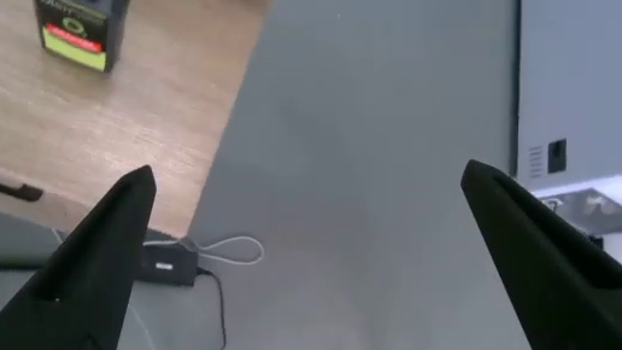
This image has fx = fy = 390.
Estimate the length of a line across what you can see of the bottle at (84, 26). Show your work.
Physical size ≈ 7.2 cm
Edge pixels: (39, 26), (123, 26)
Size in pixels = 123 − 39 = 84 px
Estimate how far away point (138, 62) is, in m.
0.406
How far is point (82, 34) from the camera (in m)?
0.327
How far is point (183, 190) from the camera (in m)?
0.407
